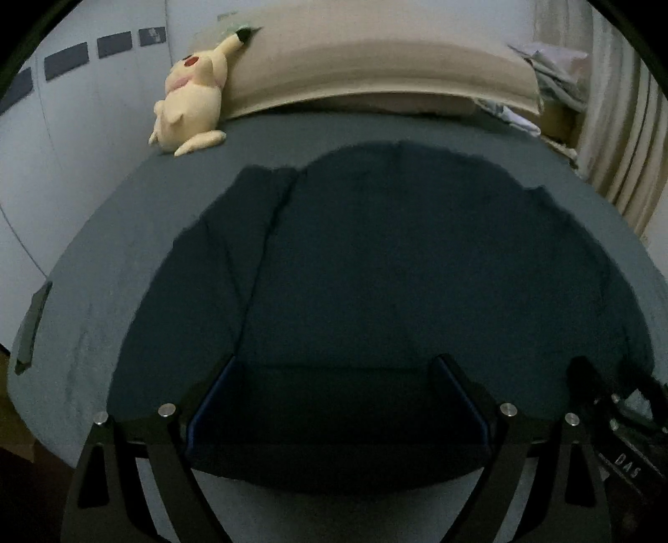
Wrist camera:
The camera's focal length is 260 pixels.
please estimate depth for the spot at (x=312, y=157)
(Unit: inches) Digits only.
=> 14.0
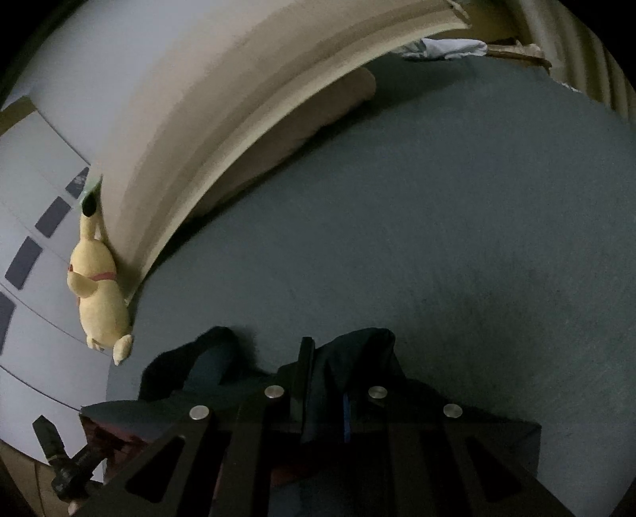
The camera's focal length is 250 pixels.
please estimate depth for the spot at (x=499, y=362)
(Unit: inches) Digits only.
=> 4.2
